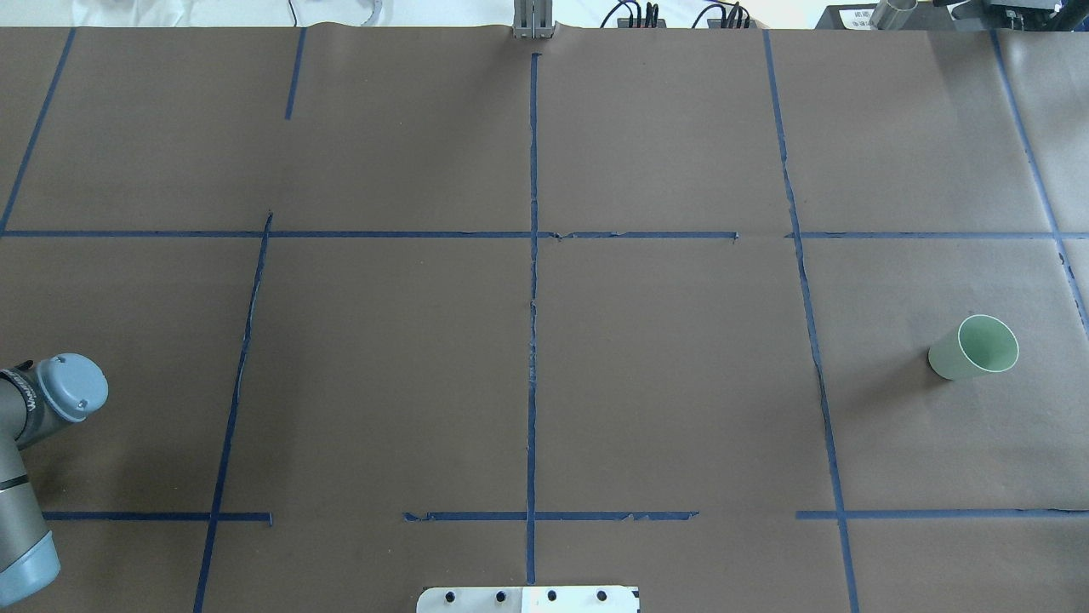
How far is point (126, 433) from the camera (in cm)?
79.1
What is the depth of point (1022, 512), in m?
0.765
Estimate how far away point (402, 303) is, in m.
0.857
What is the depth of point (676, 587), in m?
0.731
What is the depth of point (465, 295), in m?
0.862
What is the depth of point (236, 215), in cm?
90.5
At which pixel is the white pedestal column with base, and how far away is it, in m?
(483, 598), 0.710 m
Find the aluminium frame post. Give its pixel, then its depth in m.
(532, 19), 0.989 m
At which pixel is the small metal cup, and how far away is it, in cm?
(885, 16), 107.8 cm
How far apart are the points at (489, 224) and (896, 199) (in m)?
0.635
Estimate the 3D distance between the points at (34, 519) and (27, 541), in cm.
2.2
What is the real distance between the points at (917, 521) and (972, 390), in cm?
20.5
